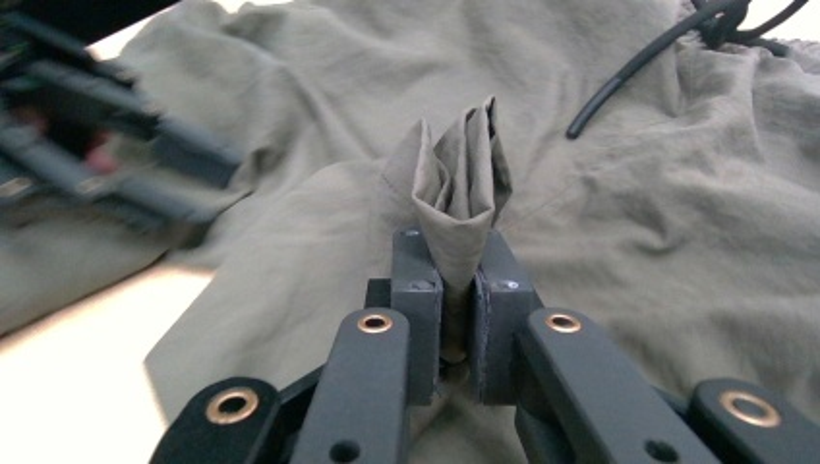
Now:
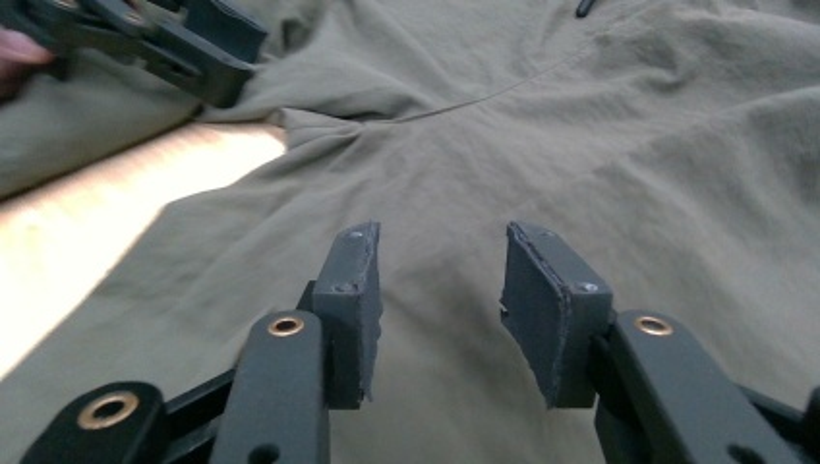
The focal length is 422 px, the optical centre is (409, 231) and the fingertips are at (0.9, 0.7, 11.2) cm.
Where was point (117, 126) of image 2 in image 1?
[85, 274]
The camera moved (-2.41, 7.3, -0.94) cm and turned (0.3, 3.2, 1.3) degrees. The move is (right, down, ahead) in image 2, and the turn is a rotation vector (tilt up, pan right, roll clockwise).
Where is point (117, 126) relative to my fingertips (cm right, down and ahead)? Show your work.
Match in image 1: (85, 274)
Lens distortion: small
Corrected for the turn = (85, 274) rotated by (-0.3, -3.2, -1.3) degrees = (47, 286)
Shift in y = 286 − 126 = 160 px
Pixels from centre = 286 − 231 = 55 px
Depth = (focal length × move down − pixels from centre × move ahead) ÷ shift = (422 × 7.3 − 55 × (-0.94)) ÷ 160 = (3080.6 − (-51.7)) ÷ 160 = 3132.3 ÷ 160 = 19.6 cm
Right of the camera = (x − centre x) × depth ÷ focal length = (117 − 409) × 19.6 ÷ 422 = -13.6 cm
Down from the camera = (y − centre y) × depth ÷ focal length = (126 − 231) × 19.6 ÷ 422 = -4.9 cm
From the fingertips = (right, down, depth) − fingertips = (-13.6, -4.9, 19.6) − (0.9, 0.7, 11.2) = (-14.5, -5.6, 8.4) cm
Between the fingers? no
